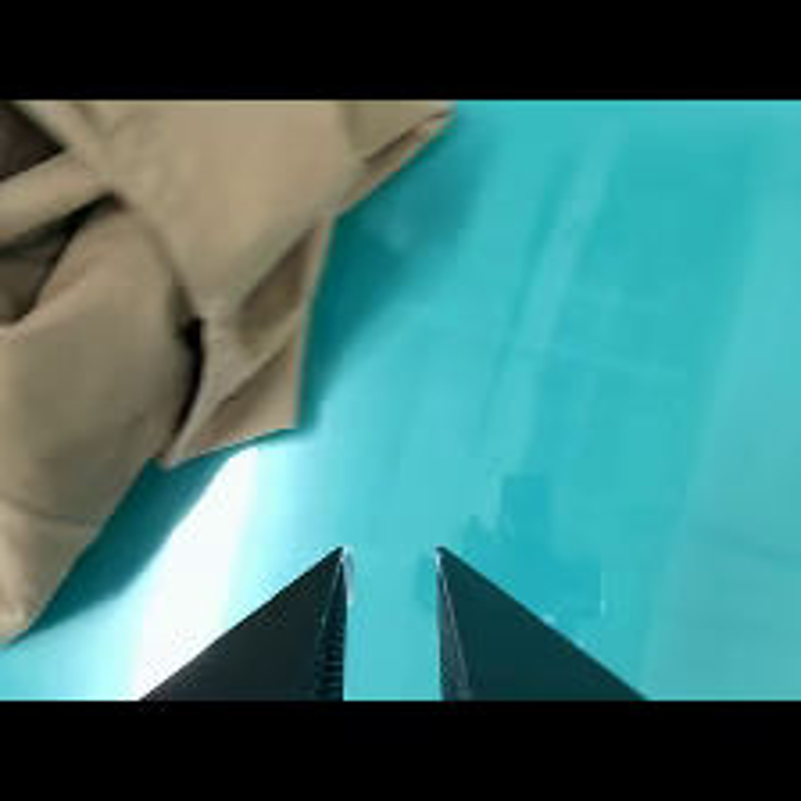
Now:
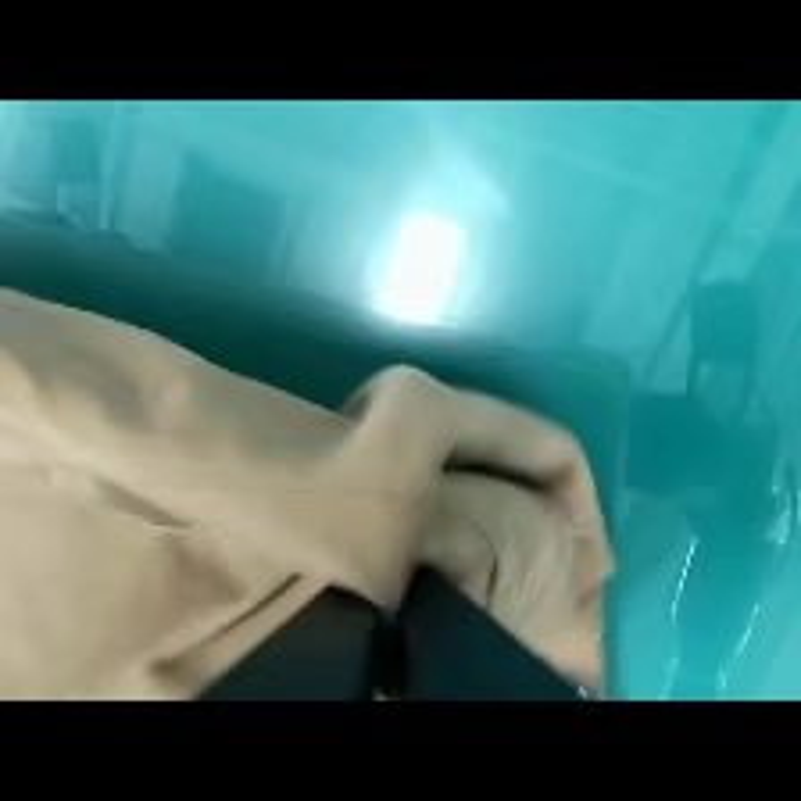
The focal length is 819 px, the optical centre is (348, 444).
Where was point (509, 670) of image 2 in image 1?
on the gripper
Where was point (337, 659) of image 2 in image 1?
on the gripper
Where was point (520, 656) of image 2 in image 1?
on the gripper
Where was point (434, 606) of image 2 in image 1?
on the gripper
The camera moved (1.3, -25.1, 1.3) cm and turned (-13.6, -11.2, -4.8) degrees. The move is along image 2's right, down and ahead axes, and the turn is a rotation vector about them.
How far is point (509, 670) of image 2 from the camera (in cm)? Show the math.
Same point in image 1: it moves with the camera, so can't triangulate
Estimated depth ≈ 11.0 cm
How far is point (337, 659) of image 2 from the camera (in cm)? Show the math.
Same point in image 1: it moves with the camera, so can't triangulate
Estimated depth ≈ 11.6 cm
